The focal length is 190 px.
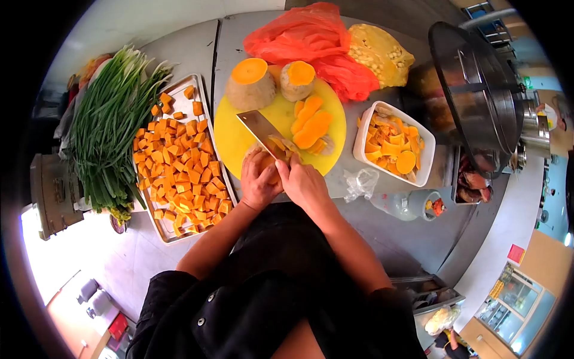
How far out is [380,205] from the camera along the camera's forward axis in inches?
48.87

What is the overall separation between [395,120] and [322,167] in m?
0.318

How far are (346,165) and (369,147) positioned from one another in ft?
0.353

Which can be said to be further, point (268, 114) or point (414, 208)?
point (414, 208)

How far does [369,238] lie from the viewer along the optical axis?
174.6 cm

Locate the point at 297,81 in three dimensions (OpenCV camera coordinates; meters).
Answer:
(-0.010, -0.284, 0.417)

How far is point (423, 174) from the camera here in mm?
601

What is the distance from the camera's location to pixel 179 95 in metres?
0.516

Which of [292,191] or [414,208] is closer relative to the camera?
[292,191]

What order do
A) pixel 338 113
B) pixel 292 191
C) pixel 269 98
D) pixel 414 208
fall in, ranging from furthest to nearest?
pixel 414 208, pixel 338 113, pixel 269 98, pixel 292 191

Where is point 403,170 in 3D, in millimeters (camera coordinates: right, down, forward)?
(359, -74, 576)

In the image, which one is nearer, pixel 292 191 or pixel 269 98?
pixel 292 191

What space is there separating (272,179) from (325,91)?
343 mm

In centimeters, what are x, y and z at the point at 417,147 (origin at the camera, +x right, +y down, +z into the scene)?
(44.9, -17.0, 59.4)

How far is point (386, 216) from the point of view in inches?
63.34

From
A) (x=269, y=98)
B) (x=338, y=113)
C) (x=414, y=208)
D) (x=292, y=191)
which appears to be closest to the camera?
(x=292, y=191)

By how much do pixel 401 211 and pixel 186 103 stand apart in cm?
129.6

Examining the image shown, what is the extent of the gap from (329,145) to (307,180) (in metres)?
0.244

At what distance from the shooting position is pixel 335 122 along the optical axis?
555 millimetres

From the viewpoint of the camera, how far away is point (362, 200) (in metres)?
1.546

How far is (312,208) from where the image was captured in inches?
14.02

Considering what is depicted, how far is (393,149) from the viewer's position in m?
0.539

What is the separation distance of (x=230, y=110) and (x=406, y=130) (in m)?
0.590
